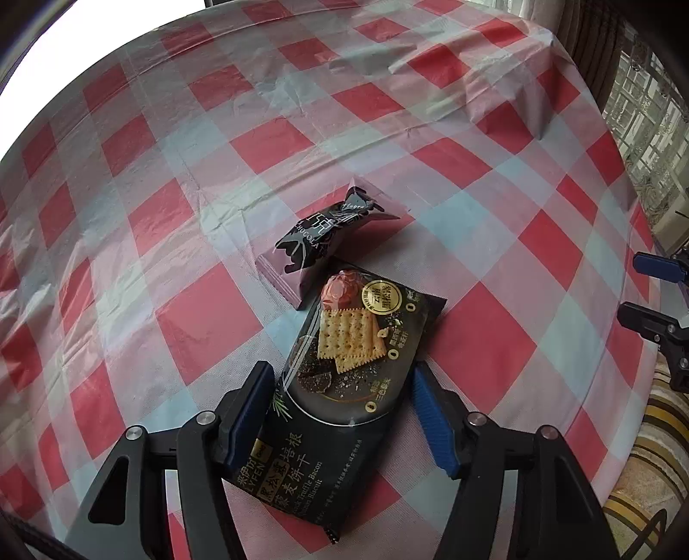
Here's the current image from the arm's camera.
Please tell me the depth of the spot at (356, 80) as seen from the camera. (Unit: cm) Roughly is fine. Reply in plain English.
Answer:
The camera is 22 centimeters from the spot at (356, 80).
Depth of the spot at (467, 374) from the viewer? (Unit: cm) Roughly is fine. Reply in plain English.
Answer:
12 centimeters from the camera.
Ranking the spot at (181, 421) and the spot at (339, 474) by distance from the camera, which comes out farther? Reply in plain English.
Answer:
That's the spot at (181, 421).
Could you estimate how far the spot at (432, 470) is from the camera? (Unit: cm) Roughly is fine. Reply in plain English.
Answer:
Roughly 10 centimeters from the viewpoint.
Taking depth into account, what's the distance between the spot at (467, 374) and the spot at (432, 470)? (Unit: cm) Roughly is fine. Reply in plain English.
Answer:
About 5 centimeters, straight-line.
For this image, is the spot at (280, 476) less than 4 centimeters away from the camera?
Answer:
nope
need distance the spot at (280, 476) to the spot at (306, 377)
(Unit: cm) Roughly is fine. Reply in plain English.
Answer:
I'd say 5 centimeters.
